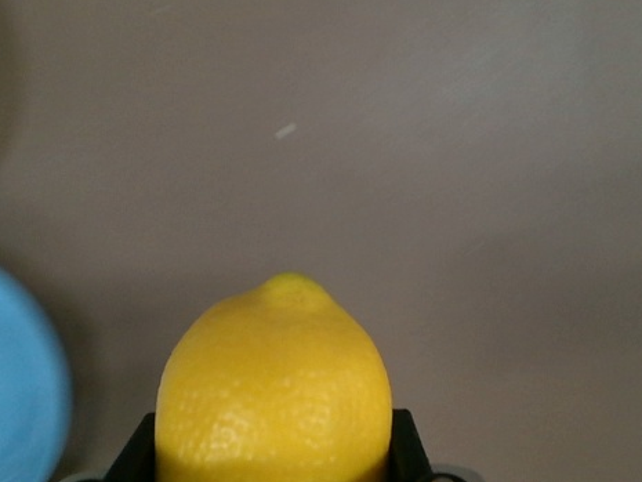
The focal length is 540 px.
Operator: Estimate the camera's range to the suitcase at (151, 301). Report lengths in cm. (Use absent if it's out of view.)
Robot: absent
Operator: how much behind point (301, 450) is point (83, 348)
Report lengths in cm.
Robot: 23.5 cm
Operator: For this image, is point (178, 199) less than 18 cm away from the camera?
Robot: no
